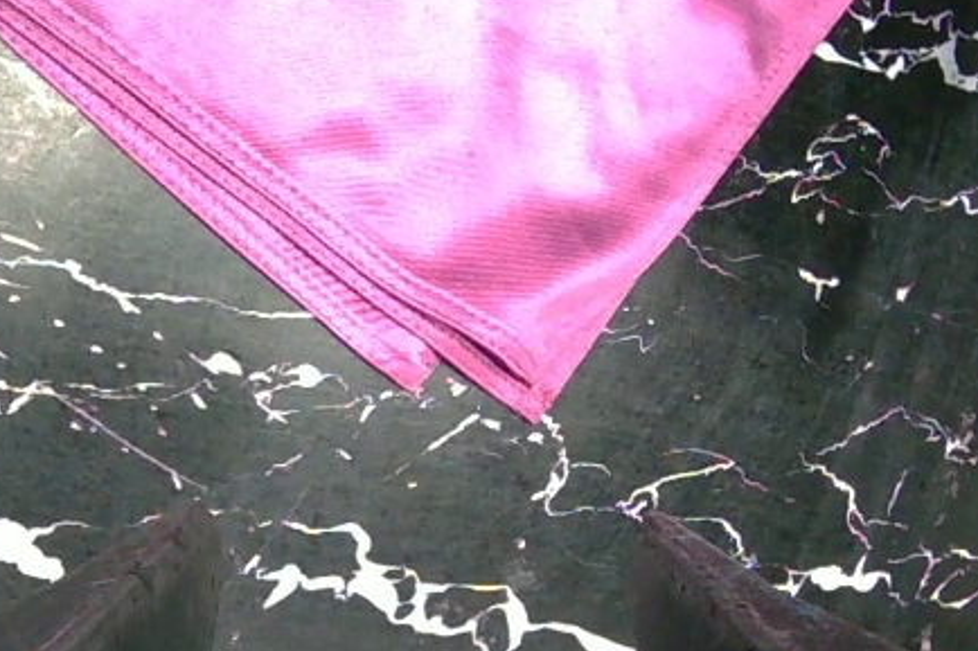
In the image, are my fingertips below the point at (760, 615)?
No.
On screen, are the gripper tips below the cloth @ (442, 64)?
Yes.
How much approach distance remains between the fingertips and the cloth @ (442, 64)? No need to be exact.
About 15 cm.
